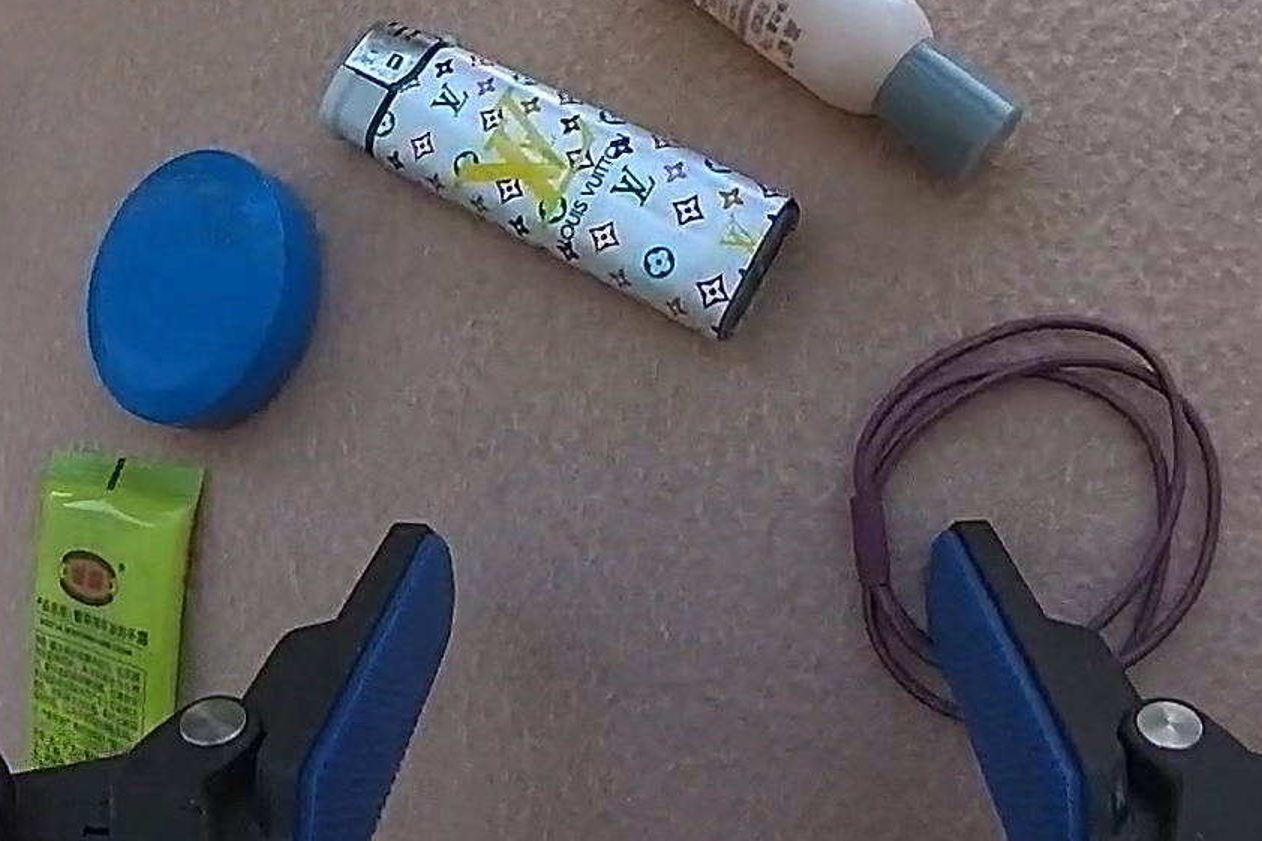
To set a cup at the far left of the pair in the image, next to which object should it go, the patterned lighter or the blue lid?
the blue lid
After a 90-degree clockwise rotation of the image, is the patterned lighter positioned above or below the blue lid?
below
